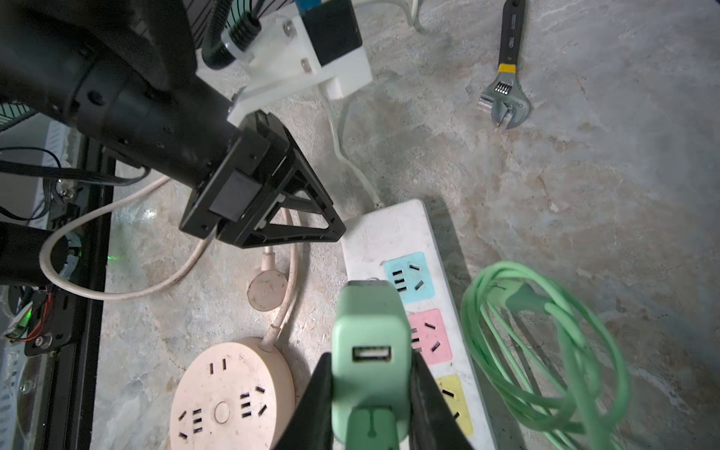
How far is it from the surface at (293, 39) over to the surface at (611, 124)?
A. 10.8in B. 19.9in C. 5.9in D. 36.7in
A
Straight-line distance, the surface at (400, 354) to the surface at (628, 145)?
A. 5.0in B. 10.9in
B
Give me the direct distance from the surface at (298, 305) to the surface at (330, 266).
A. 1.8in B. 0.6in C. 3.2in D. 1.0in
A
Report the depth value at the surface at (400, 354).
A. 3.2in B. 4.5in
A
